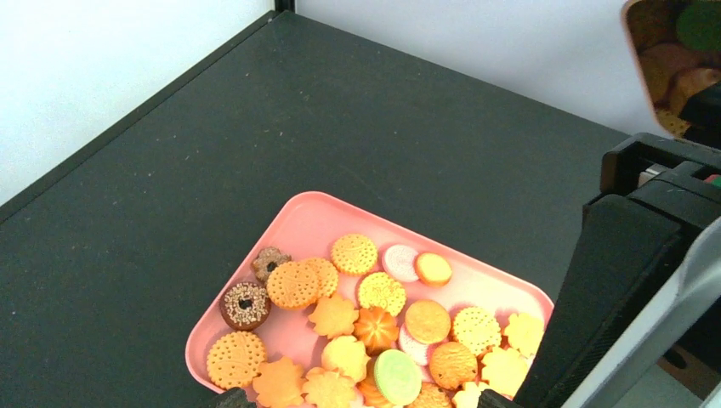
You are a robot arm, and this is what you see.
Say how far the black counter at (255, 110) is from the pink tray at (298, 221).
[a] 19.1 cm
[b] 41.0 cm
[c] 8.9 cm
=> a
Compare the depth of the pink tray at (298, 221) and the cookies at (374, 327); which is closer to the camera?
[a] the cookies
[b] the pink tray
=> a
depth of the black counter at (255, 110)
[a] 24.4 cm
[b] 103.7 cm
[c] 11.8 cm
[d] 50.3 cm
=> d
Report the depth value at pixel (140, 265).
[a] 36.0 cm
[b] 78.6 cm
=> a
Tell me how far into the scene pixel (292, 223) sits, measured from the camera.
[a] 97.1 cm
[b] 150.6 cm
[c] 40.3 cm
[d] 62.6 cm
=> c
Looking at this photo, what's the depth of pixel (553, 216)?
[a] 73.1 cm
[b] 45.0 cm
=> b
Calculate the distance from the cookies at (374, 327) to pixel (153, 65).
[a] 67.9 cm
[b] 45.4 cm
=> b
